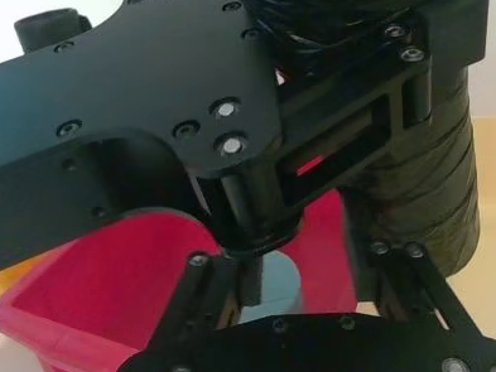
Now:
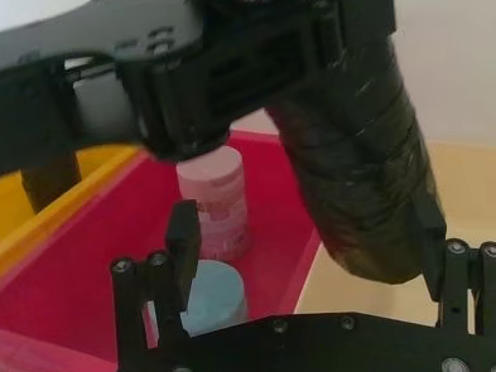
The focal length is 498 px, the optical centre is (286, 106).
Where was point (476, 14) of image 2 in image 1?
out of view
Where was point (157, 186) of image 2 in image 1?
hidden
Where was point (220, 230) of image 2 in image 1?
hidden
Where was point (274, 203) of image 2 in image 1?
hidden
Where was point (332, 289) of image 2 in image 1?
hidden
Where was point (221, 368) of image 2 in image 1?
on the gripper
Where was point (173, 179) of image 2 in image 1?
hidden
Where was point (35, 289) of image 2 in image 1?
[76, 275]
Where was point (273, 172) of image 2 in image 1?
hidden
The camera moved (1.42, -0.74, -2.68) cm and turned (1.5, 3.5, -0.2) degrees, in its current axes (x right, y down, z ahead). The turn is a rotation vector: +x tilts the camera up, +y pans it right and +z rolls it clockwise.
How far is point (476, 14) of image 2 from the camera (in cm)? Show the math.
Match in image 1: out of view, so can't triangulate
Depth by eye ≈ 41.3 cm
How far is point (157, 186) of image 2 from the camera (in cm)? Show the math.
Match in image 1: hidden, so can't triangulate
Depth by eye ≈ 42.7 cm
